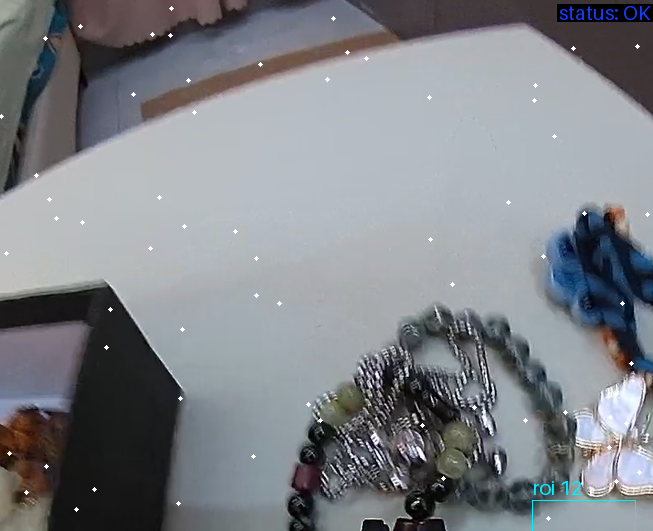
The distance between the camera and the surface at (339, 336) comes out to 170 mm.
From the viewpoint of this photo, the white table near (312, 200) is 216 mm away.
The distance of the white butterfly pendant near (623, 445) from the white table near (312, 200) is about 151 mm.
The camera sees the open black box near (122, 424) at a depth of 121 mm.
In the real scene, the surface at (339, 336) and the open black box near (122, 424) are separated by 78 mm, point to point.
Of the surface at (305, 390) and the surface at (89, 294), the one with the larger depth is the surface at (305, 390).
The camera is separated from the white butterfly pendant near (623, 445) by 127 mm.
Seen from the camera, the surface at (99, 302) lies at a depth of 119 mm.
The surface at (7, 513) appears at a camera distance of 128 mm.
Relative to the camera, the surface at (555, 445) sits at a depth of 133 mm.
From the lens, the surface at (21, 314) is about 132 mm away.
